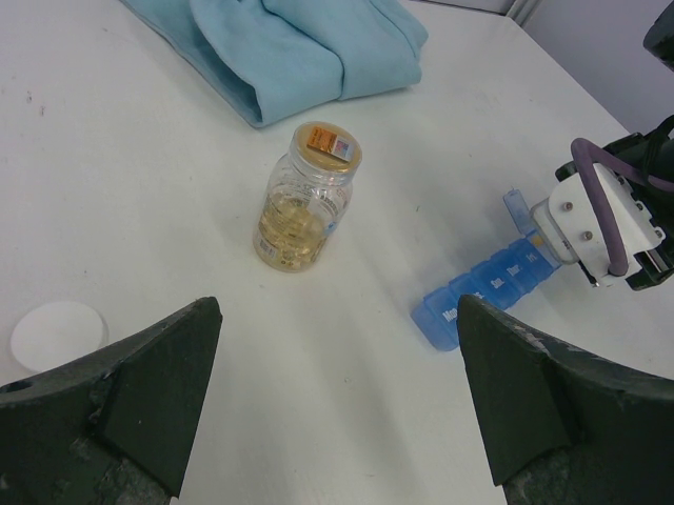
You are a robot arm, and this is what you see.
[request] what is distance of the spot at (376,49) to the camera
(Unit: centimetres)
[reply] 40.8 centimetres.
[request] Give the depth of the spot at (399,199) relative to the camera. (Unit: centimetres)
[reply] 36.5 centimetres.
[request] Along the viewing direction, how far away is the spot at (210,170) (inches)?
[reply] 12.2 inches.
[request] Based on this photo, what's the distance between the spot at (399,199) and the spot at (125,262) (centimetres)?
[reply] 22.3 centimetres.
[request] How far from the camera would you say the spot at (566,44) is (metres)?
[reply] 0.760 metres.
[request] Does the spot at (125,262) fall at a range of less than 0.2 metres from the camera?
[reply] No.
